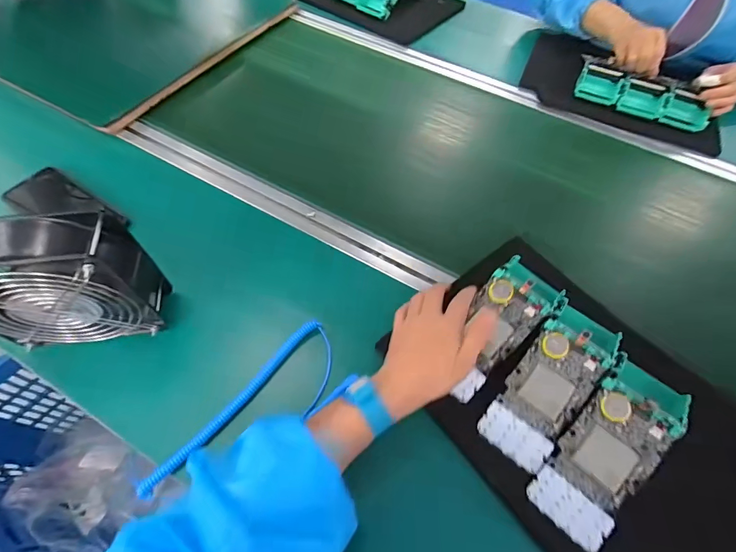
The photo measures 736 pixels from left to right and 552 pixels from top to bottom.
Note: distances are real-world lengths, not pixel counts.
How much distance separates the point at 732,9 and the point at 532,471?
0.796 m

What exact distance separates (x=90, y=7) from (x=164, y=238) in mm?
536

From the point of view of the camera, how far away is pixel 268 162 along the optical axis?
30.02 inches

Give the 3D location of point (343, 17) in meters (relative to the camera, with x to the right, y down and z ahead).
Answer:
(-0.052, -0.546, 0.792)

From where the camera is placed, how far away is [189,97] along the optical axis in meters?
0.653

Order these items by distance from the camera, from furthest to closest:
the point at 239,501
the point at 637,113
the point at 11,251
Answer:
the point at 637,113, the point at 11,251, the point at 239,501

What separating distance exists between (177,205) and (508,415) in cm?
67.9

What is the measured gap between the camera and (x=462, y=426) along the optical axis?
1.241 feet

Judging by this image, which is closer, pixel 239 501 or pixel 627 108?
pixel 239 501

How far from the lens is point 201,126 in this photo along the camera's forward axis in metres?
0.673

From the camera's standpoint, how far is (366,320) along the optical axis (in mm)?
735

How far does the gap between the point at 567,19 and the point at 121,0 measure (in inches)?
37.57

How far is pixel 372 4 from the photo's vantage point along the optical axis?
0.763 meters

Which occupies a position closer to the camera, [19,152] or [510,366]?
[510,366]

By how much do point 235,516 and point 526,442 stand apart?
26.5 centimetres

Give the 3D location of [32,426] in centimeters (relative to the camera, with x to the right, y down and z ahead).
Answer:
(-76.0, 34.2, 85.0)

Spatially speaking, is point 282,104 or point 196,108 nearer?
point 196,108

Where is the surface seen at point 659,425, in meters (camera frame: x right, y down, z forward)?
(0.262, 0.134, 0.337)

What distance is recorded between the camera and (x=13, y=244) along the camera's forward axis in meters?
0.319

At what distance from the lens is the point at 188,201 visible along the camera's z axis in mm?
721

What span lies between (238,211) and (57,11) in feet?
1.904

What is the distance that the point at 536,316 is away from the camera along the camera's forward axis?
396mm

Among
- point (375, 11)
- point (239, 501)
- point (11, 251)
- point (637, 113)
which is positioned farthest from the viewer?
point (375, 11)
